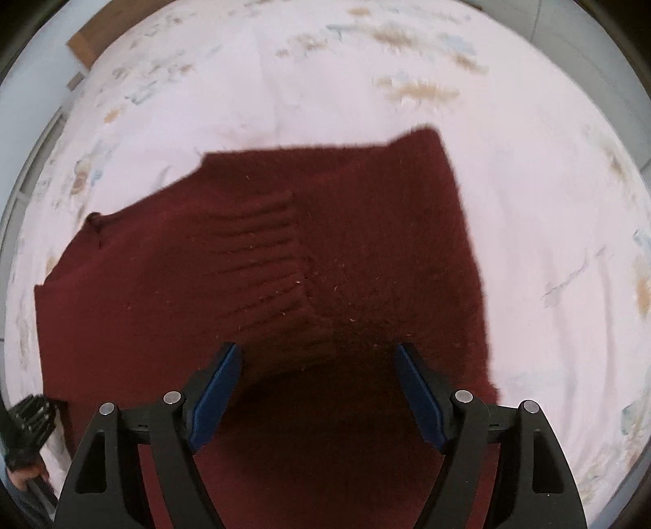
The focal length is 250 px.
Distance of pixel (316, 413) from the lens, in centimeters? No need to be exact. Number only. 12
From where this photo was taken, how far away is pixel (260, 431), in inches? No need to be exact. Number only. 5
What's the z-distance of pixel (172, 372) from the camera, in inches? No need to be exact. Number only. 6
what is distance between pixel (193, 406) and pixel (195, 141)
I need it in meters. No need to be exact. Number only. 0.24
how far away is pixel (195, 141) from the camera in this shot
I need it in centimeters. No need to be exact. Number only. 20
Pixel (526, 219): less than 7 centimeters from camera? No
